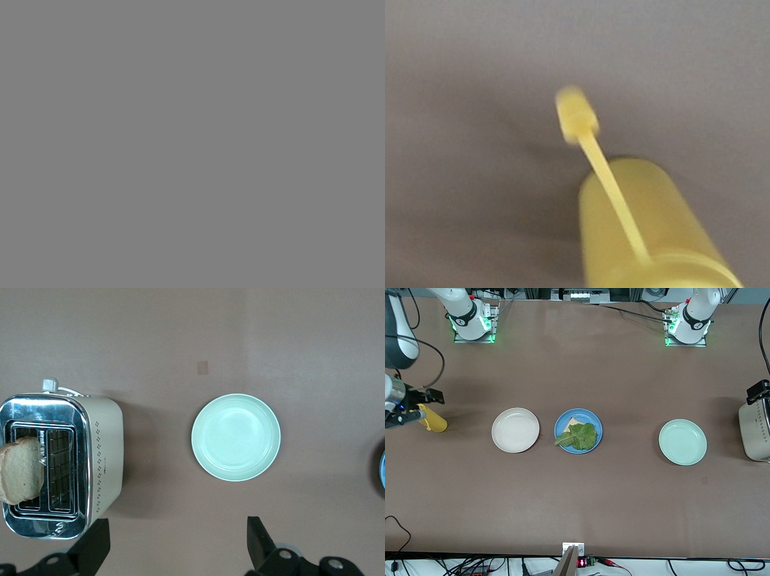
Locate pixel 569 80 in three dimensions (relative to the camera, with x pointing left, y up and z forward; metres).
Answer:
(0.006, 0.040, 0.339)

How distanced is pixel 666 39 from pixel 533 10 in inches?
3.22

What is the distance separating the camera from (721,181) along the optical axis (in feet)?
1.18

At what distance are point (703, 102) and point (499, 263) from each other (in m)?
0.17

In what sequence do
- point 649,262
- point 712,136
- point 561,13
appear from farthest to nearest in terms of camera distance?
point 712,136 → point 561,13 → point 649,262

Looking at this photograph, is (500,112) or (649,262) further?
(500,112)

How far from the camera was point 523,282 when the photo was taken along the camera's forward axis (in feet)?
1.22

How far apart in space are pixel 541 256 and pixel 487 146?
8.7 cm

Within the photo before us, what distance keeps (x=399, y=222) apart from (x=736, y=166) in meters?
0.23

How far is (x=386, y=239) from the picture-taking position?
0.36 metres

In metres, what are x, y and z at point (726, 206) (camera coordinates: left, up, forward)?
(-0.095, -0.041, 0.364)

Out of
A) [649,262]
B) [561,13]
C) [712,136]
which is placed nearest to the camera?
[649,262]

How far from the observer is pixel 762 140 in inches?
13.94

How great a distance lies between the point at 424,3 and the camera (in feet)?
1.06

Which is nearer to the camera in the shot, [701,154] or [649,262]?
[649,262]

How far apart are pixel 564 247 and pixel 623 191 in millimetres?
105

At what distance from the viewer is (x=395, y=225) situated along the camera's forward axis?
0.36m

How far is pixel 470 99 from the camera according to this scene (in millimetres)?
338

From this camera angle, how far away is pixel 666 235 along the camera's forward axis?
8.75 inches

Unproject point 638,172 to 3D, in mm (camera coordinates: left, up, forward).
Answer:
(-34, -17, 316)

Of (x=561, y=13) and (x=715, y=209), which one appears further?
(x=715, y=209)

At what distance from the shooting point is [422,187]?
0.35 metres

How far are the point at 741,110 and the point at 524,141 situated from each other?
0.14 meters
